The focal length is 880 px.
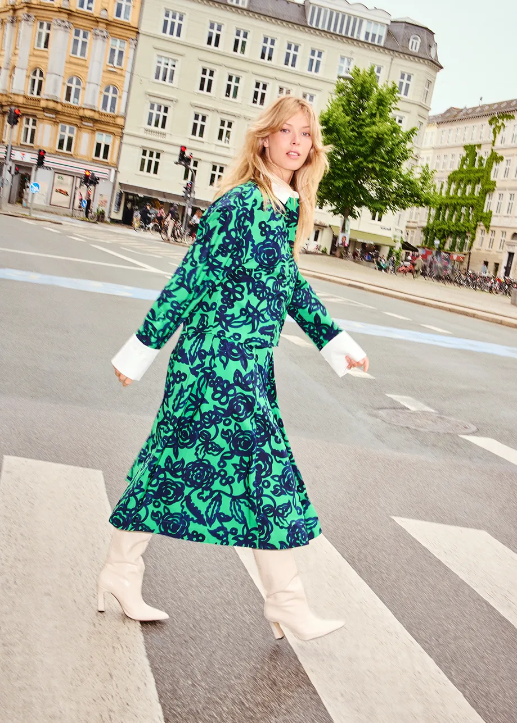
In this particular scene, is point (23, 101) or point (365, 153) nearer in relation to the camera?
point (365, 153)

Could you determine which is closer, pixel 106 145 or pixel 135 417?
pixel 135 417

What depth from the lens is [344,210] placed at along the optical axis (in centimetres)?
4975

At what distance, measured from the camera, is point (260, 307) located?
305 cm

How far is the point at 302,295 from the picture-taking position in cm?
335

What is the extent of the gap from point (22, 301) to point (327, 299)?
1044 centimetres

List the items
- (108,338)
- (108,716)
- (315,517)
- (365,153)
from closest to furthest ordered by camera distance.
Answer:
(108,716), (315,517), (108,338), (365,153)

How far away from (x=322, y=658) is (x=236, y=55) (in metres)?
63.6

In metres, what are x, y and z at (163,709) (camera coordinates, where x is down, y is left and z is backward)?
(1.02, 0.28, -2.56)

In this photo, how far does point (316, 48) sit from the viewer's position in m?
63.5

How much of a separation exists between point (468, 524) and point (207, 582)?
6.72ft

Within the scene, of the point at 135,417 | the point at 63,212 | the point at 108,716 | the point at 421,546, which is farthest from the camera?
the point at 63,212

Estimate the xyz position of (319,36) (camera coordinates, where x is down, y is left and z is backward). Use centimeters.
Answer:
(-2352, -439, -6338)

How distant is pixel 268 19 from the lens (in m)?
62.5

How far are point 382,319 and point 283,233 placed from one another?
15.2 m

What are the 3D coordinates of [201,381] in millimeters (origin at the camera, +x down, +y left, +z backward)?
(69, 195, -3002)

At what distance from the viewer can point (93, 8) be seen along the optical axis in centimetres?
5997

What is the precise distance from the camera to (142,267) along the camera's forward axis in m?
21.3

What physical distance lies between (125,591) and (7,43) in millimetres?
65612

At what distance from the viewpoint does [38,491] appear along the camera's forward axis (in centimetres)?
439

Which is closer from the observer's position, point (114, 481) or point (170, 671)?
point (170, 671)

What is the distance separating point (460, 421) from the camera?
27.2 ft

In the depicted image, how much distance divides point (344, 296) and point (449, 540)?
18907 mm
